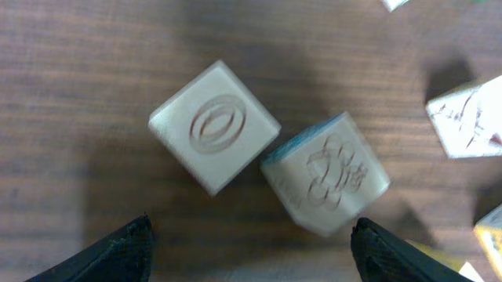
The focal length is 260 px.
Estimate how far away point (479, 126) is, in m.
0.11
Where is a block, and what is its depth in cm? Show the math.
Location: (213, 124)
Opposite edges: (181, 89), (248, 162)
Size in the image = sqrt((248 - 181)^2 + (162 - 89)^2) = 99 px
Physical size: about 3.1 cm
Distance = focal length * physical size / size in the image = 260 * 3.1 / 99 = 8.1 cm
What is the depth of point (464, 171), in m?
0.14
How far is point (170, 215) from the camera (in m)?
0.10
